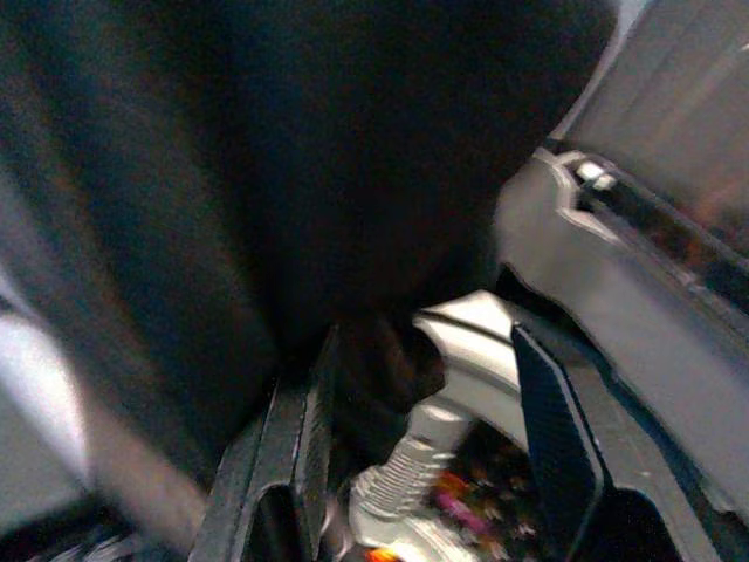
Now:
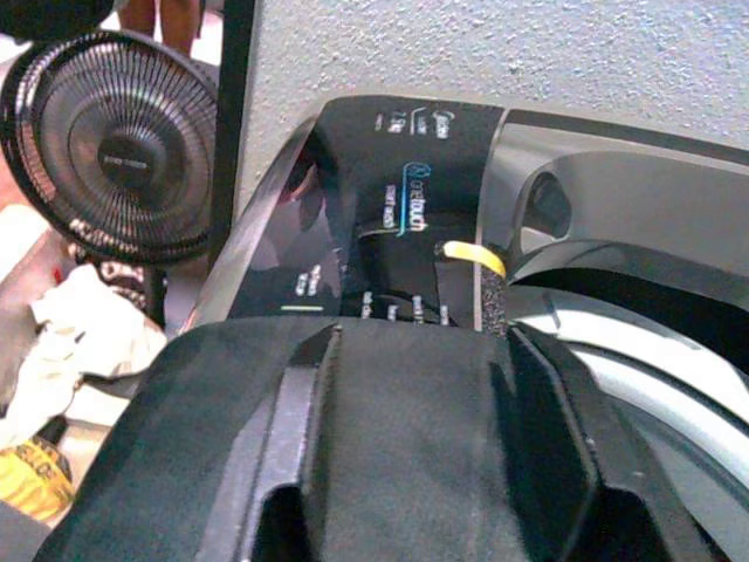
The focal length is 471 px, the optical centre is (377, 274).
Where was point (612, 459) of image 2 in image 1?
on the gripper
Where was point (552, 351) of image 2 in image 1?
on the gripper
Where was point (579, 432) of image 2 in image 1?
on the gripper
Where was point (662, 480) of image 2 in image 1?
on the gripper
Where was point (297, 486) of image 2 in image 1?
on the gripper
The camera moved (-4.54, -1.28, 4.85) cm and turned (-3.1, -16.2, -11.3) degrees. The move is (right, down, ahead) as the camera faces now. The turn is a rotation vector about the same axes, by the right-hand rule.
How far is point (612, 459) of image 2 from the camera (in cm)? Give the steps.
Match in image 1: it moves with the camera, so can't triangulate
Depth by eye: about 7.0 cm
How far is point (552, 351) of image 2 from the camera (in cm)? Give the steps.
Match in image 1: it moves with the camera, so can't triangulate
Depth by eye: about 9.9 cm
